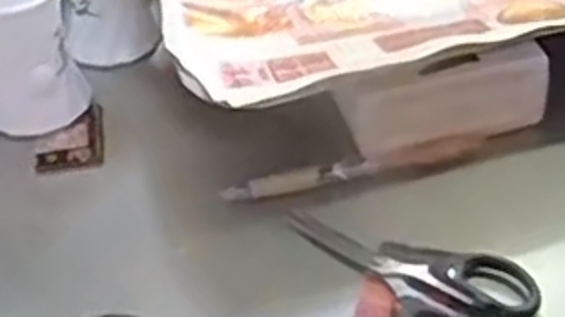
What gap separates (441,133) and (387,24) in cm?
6.7

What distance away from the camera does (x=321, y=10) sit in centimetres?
58.5

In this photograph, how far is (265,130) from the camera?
22.89 inches

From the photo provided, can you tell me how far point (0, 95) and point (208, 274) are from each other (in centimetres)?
17.2

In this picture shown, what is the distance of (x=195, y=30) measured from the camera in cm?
55.5

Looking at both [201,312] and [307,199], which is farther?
[307,199]

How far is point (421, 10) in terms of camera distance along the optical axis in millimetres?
576

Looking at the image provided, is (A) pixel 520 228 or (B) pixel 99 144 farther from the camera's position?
(B) pixel 99 144

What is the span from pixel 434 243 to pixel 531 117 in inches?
4.07

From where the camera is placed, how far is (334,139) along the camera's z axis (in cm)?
57.3

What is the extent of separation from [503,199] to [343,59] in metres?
0.109

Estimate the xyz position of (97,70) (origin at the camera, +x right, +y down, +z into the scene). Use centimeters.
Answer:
(-11.1, -5.4, 63.8)

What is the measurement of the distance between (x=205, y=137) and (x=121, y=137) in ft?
0.156

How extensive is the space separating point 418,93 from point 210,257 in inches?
5.43

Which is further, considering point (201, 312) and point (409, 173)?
point (409, 173)

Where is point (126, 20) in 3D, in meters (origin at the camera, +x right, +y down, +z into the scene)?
(-0.093, -0.082, 0.628)

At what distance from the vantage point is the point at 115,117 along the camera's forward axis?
1.983ft

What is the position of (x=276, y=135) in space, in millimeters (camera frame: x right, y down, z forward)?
(-3, -13, 578)

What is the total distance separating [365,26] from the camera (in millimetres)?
563

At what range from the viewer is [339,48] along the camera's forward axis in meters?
0.544

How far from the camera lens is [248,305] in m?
0.487
